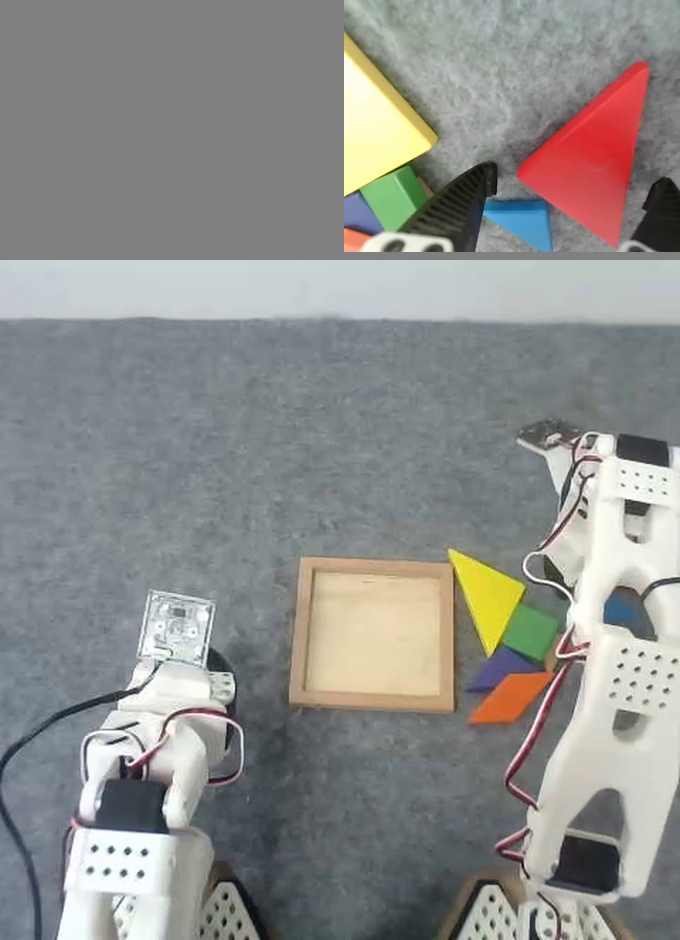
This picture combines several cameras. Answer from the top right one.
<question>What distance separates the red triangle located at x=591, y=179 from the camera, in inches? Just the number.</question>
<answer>4.4</answer>
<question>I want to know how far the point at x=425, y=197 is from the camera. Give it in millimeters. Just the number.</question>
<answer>129</answer>
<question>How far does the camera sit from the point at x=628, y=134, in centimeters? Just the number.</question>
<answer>9.7</answer>
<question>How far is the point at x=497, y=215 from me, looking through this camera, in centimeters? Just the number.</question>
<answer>12.9</answer>
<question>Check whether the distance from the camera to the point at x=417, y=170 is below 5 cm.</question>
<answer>No</answer>
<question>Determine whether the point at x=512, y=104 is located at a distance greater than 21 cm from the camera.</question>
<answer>No</answer>
